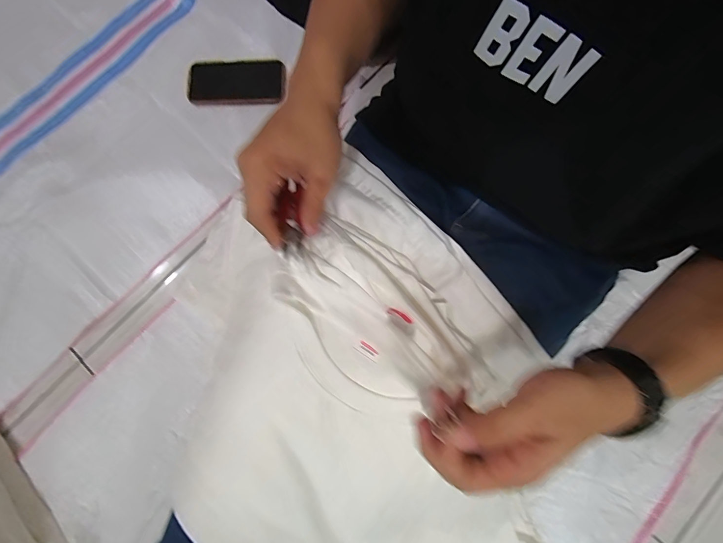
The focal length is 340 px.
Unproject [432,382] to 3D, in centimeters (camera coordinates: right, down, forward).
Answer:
(6.8, 10.5, 32.2)

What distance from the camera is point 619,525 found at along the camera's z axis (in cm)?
47.2

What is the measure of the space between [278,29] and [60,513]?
80.6cm

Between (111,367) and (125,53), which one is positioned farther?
(125,53)

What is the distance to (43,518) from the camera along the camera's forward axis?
1.552 ft

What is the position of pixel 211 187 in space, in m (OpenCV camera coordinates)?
(-0.248, -0.138, 0.558)

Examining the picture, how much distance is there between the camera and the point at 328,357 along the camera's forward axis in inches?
13.31

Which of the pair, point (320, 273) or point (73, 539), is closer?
point (320, 273)

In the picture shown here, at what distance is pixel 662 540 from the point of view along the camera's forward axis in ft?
1.560

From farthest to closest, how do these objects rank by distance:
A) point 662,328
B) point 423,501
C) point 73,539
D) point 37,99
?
point 37,99 > point 73,539 > point 423,501 > point 662,328

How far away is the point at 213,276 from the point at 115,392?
0.224 meters

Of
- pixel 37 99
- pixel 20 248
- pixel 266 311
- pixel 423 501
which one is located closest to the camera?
pixel 266 311

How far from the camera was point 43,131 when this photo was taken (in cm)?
57.7

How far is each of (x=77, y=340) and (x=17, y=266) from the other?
15.2cm

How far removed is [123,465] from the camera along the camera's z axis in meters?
0.485

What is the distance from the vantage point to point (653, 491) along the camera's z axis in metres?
0.475

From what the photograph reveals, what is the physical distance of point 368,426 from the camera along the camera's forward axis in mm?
346

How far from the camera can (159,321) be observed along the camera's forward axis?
0.524m

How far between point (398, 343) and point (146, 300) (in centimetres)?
43.0

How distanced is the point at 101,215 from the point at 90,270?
0.090 meters

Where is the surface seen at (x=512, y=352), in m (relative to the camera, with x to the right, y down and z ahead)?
(0.151, 0.081, 0.339)

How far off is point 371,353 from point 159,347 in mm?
368

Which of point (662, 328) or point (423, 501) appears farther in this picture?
point (423, 501)
